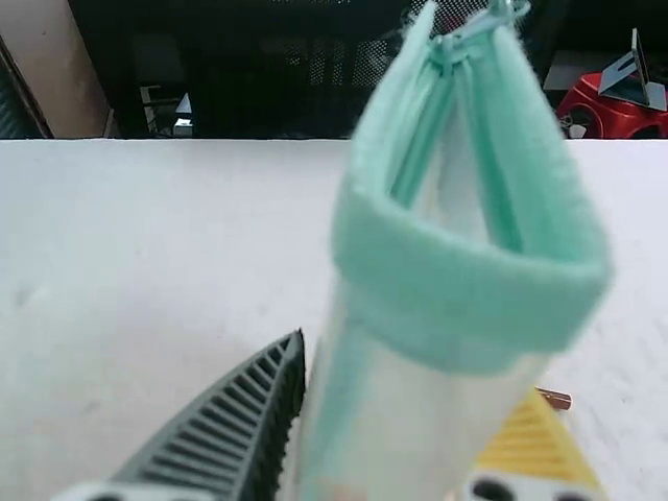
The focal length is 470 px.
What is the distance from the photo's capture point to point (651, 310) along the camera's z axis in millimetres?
349

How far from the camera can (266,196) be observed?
1.364 ft

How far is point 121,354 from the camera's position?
288mm

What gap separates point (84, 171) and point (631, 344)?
1.497ft

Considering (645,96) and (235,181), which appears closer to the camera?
(235,181)

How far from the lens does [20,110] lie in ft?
2.89

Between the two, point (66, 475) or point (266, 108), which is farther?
point (266, 108)

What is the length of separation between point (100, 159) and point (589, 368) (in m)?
0.43

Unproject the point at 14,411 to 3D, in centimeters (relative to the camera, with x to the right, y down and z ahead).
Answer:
(-17.3, 8.8, 25.5)

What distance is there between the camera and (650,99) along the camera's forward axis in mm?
1272

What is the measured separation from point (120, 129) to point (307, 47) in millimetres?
916

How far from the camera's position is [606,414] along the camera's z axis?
0.925 feet

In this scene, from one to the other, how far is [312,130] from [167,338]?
41.4cm

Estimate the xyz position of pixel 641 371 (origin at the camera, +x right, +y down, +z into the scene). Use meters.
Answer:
(0.200, 0.079, 0.307)

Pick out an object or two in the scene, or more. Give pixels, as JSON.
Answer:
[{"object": "pouch", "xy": [470, 282]}]

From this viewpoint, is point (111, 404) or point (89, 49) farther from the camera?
point (89, 49)

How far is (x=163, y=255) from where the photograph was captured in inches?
13.90

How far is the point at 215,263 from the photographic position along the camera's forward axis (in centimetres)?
35.1
